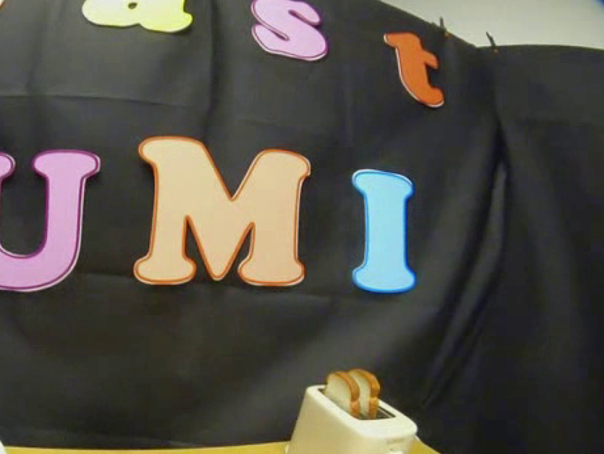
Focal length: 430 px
Give me the range from the camera to the spot at <274, 394>. Tell me briefly.
30.4 in, roughly.
Nearer to camera: the spot at <275, 276>, or the spot at <395, 194>? Tell me briefly.
Closer: the spot at <275, 276>
Along the viewing direction, how far away is the spot at <298, 126>? Tell me briefly.
Around 32.5 in.
What is the distance between the camera and the spot at <155, 263>? Tell me briefly.
The depth is 26.7 in.
